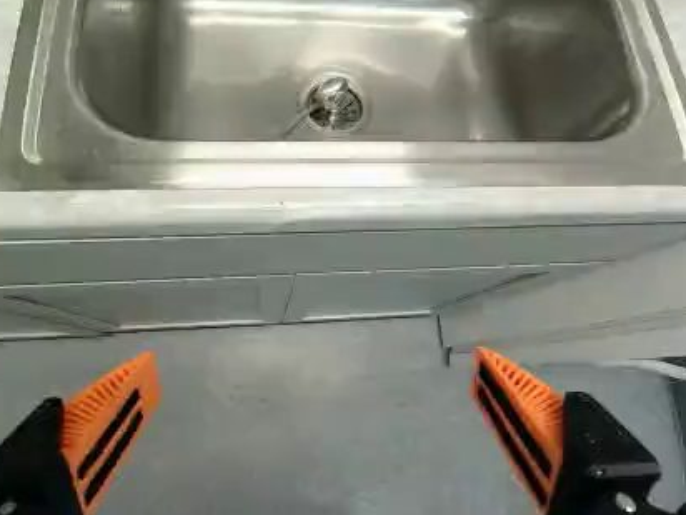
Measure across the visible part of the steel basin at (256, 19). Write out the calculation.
Physical size ≈ 63.3 cm
Edges: (23, 21), (655, 16)
Size in the image = sqrt((655 - 23)^2 + (21 - 16)^2) = 632 px
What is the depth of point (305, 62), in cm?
61.9
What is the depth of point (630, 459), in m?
0.107
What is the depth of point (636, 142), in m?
0.378
